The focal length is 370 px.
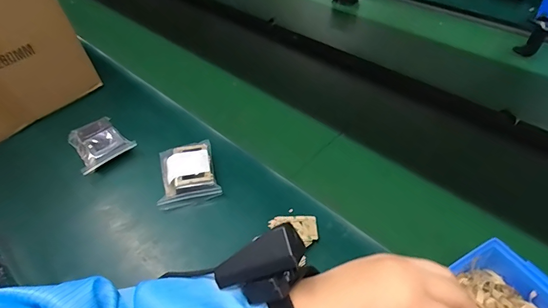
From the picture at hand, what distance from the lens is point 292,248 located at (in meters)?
0.271

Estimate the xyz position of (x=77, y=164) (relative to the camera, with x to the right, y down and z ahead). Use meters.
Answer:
(-0.335, 0.017, 0.625)

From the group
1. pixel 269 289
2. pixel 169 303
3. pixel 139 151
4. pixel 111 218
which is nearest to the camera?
pixel 269 289

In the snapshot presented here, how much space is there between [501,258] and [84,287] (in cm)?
40.9

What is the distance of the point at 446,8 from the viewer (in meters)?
0.860

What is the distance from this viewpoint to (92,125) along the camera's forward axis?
0.629 m

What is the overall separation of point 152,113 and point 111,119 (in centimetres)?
7.2

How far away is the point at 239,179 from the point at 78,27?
80.0 cm

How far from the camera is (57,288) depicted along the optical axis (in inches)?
11.91

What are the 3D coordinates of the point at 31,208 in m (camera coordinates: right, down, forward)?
(-0.381, 0.085, 0.573)

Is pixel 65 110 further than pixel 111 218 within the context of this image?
Yes

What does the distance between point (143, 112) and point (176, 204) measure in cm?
23.0

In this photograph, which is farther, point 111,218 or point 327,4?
point 327,4

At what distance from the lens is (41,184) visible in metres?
0.599

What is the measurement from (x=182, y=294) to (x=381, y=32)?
0.850m

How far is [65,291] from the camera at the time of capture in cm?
30.1

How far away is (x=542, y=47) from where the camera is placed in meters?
0.713

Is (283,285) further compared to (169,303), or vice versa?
(169,303)

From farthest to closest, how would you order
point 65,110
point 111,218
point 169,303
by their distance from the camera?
point 65,110 > point 111,218 > point 169,303

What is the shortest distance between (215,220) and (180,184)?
0.074 meters

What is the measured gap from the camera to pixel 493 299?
14.18 inches

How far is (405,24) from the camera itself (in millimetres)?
904

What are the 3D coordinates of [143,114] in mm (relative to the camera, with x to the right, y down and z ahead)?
(-238, -72, 666)
